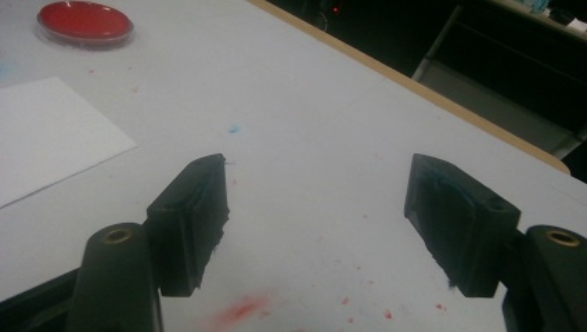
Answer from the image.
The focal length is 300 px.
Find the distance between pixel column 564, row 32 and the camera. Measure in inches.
43.1 in
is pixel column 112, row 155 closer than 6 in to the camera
no
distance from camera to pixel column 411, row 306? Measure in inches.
7.4 in
